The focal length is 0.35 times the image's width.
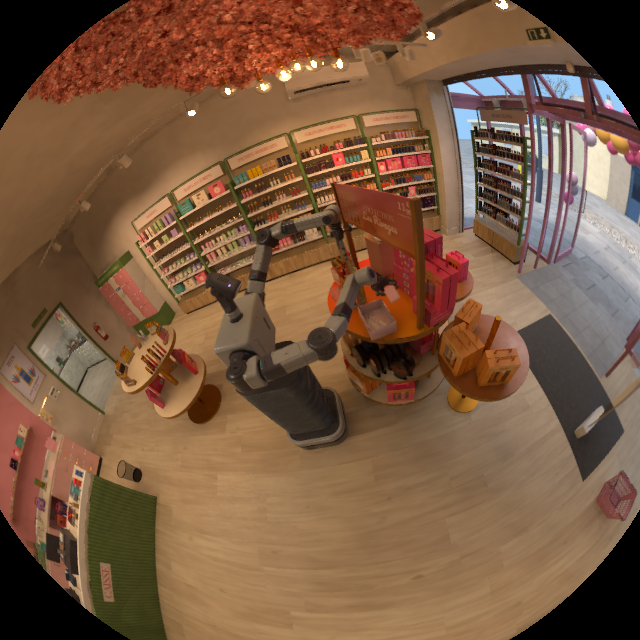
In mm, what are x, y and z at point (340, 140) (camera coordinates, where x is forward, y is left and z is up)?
(2638, -312, 2730)

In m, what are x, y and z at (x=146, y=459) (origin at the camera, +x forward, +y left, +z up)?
(1.944, 2.322, -1.867)

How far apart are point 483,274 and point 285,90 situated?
3.897 metres

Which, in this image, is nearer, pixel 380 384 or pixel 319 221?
pixel 319 221

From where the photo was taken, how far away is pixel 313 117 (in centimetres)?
236.8

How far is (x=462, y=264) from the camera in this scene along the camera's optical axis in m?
1.569

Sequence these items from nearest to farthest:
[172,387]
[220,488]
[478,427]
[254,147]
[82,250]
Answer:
[478,427], [220,488], [172,387], [254,147], [82,250]

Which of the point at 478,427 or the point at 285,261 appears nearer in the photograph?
the point at 478,427

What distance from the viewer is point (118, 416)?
8.696ft

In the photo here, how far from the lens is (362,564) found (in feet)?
2.932

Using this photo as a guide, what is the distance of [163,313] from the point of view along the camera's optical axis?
403.6 cm

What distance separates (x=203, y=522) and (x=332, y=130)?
5.069 m

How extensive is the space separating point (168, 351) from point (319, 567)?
2177mm

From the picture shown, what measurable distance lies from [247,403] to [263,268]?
1.681m

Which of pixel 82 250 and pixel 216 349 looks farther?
pixel 82 250

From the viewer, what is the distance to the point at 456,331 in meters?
1.080

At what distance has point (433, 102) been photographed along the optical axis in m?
1.827

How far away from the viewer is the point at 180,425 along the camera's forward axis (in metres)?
2.243

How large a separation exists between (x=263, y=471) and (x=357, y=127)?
177.48 inches

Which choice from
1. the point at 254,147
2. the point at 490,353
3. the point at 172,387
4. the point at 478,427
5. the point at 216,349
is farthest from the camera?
the point at 254,147

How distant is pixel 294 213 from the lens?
317.9cm

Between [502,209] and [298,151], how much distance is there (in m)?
3.156

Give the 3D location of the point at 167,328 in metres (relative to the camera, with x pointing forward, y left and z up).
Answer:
(1.939, 1.569, -0.087)
